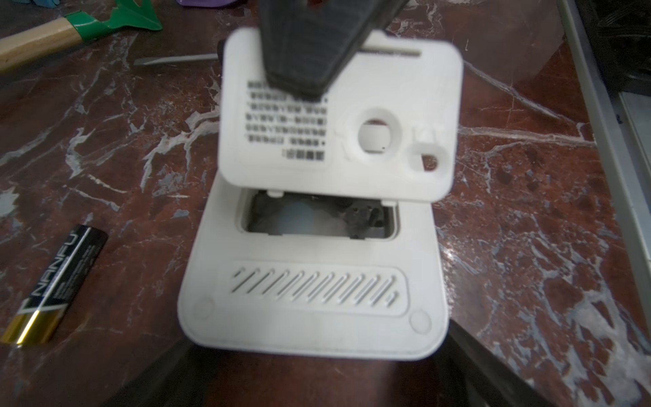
With y measured upward from the image's bottom edge, which of the battery at [80, 242] or the small wooden-handled green rake at [75, 28] comes first when sorting by y ascending? Answer: The battery.
Starting at the middle of the photo, does the path to the small wooden-handled green rake at [75, 28] head towards or away from the right border? Answer: Away from.
If the only one of the small wooden-handled green rake at [75, 28] and the battery at [80, 242] left unmoved is the one nearest the lens, is the battery at [80, 242] left unmoved? Answer: Yes.
If the image were mistakenly rotated 180 degrees, which side of centre would the small wooden-handled green rake at [75, 28] land on, left or right? Answer: Right.
If a portrait-mode effect kept the foreground crisp and blurred the background, which of the small wooden-handled green rake at [75, 28] or the battery at [80, 242] would end up sharper? Answer: The battery.
